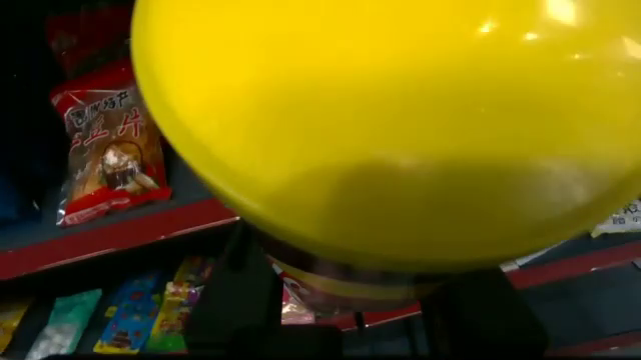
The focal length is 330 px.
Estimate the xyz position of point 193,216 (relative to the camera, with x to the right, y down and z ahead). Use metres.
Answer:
(-0.181, 0.041, 0.458)

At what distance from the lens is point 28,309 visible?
902mm

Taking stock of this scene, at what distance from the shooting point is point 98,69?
55.3cm

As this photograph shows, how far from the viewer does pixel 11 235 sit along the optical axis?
51.3 centimetres

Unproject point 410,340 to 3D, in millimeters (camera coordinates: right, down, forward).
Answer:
(272, 473, 1006)

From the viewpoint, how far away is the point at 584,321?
96.1 centimetres

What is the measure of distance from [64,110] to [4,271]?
0.263m

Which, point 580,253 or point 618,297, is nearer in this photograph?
point 580,253

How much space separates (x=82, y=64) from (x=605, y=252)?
1.101 metres

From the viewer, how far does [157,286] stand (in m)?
0.857

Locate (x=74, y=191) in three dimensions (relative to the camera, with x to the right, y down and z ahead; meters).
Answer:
(-0.379, 0.005, 0.494)

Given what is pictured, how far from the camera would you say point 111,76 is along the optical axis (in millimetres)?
536

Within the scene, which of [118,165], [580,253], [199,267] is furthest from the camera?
[199,267]

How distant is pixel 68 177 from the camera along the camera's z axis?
50.9 centimetres

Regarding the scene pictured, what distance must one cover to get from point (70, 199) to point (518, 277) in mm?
852

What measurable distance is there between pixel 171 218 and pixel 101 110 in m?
0.228

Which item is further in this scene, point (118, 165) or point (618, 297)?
point (618, 297)

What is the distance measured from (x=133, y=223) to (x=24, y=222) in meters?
0.227

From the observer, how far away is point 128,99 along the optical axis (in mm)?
514

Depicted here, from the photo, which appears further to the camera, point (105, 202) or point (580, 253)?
point (580, 253)

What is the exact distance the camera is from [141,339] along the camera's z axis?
30.28 inches

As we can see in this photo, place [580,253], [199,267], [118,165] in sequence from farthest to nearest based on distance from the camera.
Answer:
[199,267], [580,253], [118,165]

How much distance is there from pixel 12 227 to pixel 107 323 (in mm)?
412
